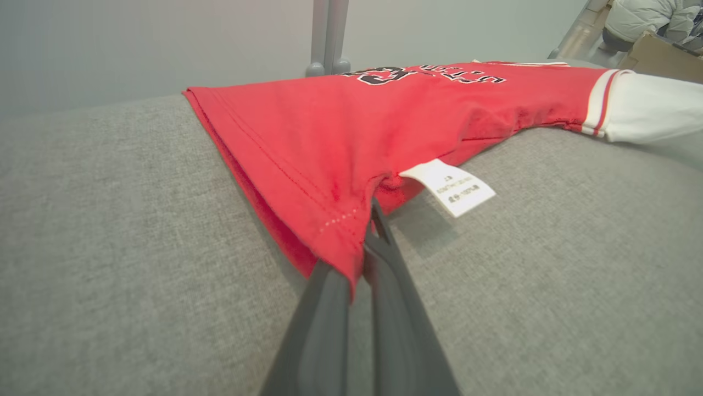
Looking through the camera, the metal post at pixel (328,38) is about 51.6 centimeters away.
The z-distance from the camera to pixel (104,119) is 15.5 centimeters.
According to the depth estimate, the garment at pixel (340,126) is 14.8 centimeters from the camera.
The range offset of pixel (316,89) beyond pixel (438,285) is 7.2 centimeters.
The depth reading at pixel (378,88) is 18.7 centimeters.
